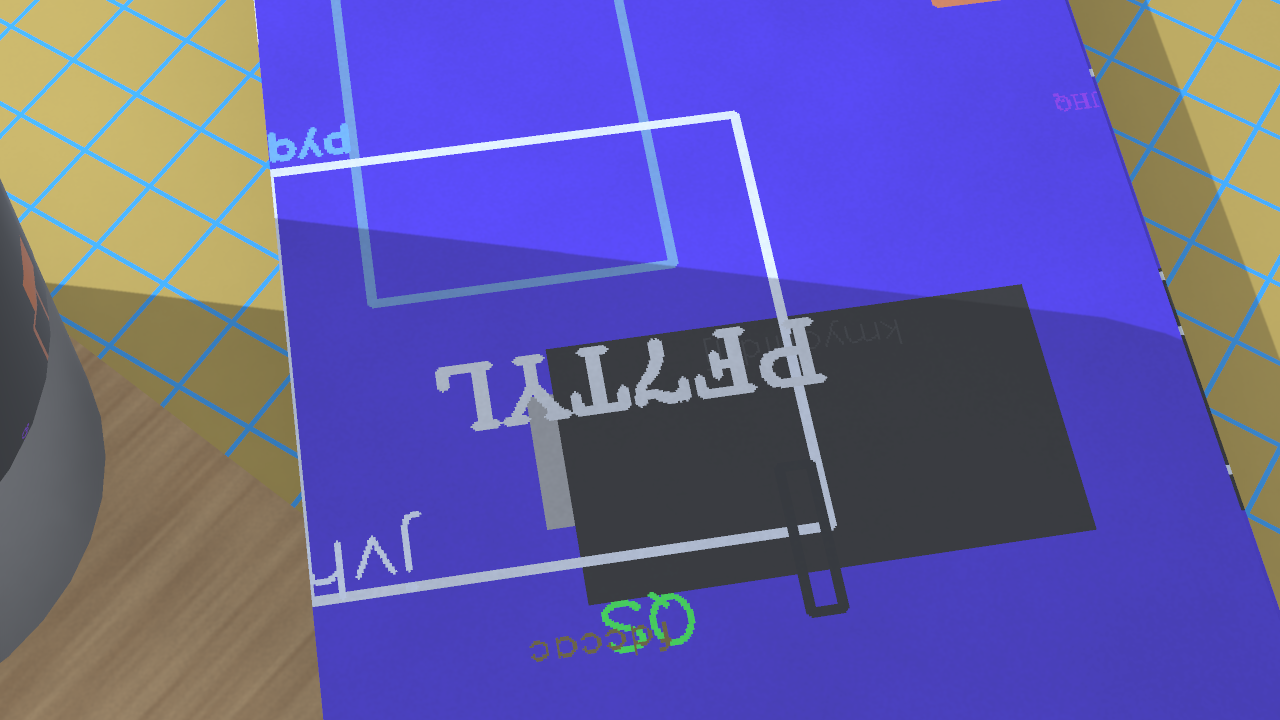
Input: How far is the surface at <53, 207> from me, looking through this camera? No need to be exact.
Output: about 37 cm
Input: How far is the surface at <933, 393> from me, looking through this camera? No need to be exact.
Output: about 32 cm
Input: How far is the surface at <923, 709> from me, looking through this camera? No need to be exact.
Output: about 29 cm
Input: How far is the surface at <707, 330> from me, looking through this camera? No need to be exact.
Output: about 32 cm
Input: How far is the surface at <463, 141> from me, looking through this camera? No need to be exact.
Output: about 34 cm
